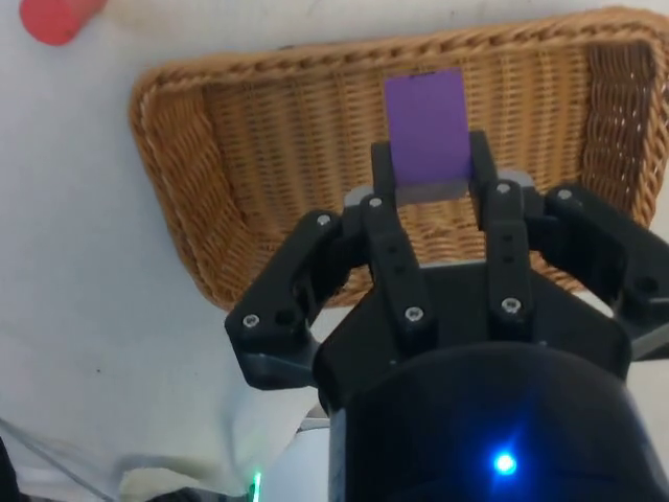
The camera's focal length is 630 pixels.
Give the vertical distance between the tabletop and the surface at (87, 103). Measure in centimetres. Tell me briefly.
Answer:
It's 0.0 centimeters up.
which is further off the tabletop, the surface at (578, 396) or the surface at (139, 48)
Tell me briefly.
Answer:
The surface at (578, 396) is higher.
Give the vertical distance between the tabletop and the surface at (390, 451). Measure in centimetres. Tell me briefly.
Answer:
It's 31.8 centimeters up.
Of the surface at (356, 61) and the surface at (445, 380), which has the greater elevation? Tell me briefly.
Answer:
It's the surface at (445, 380).
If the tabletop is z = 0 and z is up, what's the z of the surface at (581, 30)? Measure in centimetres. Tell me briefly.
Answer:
Its height is 5.4 centimeters.
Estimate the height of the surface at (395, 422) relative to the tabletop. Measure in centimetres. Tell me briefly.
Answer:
It's 31.3 centimeters up.
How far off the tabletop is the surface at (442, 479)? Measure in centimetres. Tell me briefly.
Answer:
Its height is 32.6 centimeters.
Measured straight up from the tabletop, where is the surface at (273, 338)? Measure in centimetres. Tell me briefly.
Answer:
Its height is 27.9 centimeters.
